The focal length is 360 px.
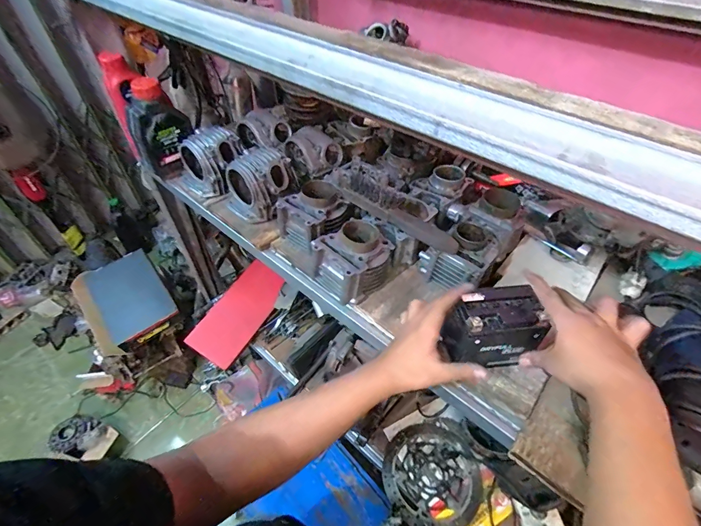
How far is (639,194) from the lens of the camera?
20.9 cm

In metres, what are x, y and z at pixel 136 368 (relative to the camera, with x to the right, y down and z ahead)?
(-0.834, 0.410, 1.396)

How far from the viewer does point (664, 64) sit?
2.239 ft

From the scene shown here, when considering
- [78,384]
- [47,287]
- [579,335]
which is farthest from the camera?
[47,287]

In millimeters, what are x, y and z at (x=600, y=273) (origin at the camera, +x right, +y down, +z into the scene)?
(470, 20, 675)

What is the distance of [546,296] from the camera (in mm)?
446

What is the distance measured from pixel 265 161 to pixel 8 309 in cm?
187.0

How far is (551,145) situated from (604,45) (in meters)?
0.694

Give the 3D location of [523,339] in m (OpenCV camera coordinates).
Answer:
(0.233, 0.103, 0.483)

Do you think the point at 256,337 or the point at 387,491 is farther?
the point at 256,337

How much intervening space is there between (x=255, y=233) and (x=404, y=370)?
0.410m

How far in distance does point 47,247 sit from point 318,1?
1.928 m

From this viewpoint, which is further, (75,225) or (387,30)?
(75,225)

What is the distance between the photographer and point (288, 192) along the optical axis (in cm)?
70.3

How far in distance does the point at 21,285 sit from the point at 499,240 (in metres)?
2.238

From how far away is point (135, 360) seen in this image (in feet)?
4.495

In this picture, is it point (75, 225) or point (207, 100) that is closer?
point (207, 100)

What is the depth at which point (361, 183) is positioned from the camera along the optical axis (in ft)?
2.126

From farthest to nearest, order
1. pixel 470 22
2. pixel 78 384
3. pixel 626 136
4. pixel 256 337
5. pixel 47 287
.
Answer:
pixel 47 287
pixel 78 384
pixel 256 337
pixel 470 22
pixel 626 136

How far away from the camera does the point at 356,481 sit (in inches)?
37.05

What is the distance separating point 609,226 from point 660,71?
0.346 m

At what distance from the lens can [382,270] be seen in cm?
62.9

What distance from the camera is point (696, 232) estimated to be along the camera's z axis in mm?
200
